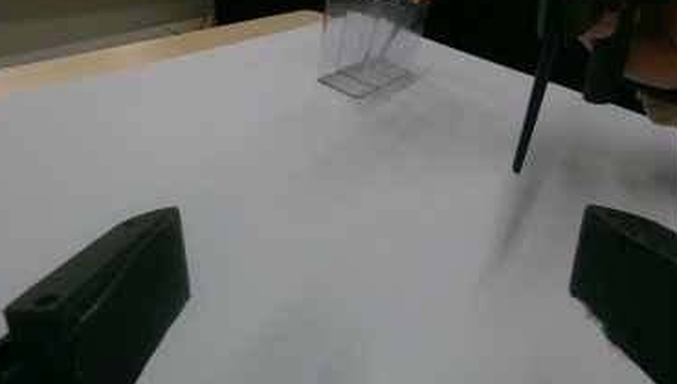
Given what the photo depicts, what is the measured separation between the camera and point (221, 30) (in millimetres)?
580

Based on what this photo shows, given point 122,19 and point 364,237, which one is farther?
point 122,19

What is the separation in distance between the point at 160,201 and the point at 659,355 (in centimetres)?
25.9

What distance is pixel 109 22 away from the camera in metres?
1.452

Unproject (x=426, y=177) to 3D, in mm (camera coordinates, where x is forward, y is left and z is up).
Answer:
(330, -73, 12)

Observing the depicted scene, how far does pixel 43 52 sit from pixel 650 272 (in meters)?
1.694

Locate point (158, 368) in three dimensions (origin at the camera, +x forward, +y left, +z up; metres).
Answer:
(0.177, 0.081, -0.079)

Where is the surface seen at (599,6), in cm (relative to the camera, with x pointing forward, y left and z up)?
(20.9, -13.8, 9.8)

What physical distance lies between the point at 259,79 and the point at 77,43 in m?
1.345

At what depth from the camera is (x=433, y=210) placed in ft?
0.980

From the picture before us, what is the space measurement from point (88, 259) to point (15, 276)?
185 millimetres

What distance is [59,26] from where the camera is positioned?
4.351 feet

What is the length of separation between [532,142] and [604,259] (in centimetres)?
38.1

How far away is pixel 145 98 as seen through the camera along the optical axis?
356mm

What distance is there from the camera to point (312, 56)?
0.497 meters

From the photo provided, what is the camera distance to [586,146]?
0.426 metres

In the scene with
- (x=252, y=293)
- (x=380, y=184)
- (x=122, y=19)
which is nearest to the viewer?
(x=252, y=293)

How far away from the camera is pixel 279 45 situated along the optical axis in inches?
20.01

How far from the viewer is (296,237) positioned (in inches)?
9.98

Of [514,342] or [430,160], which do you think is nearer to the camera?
[514,342]

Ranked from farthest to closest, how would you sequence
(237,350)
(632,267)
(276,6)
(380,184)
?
(276,6), (380,184), (237,350), (632,267)

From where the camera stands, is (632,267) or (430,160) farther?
(430,160)

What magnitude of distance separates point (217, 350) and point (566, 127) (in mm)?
440
